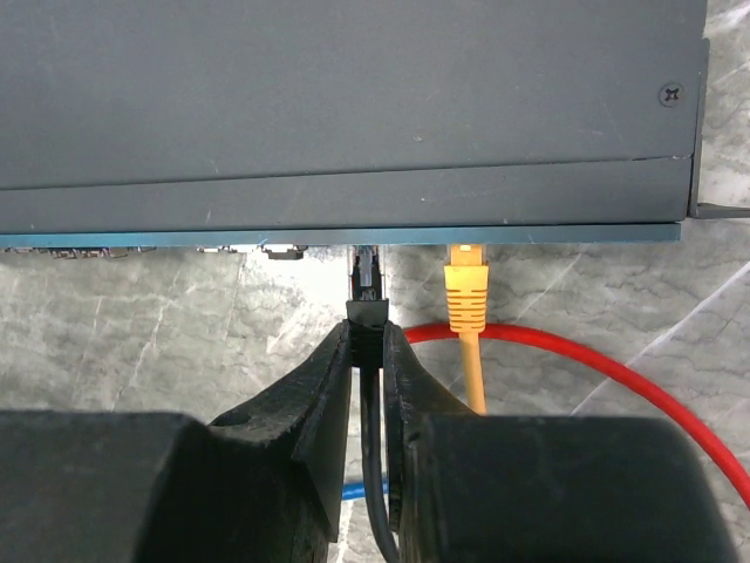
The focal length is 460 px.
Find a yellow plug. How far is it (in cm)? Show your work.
Position in the image: (466, 272)
Edge pixels: (451, 329), (484, 329)
Apparent size = 484 - 451 = 33 px
True size ~ 1.0 cm
Depth = focal length * true size / apparent size = 460 * 1.0 / 33 = 13.9 cm
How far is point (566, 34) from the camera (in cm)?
11.1
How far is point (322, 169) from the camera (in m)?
0.132
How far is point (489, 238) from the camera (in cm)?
12.5
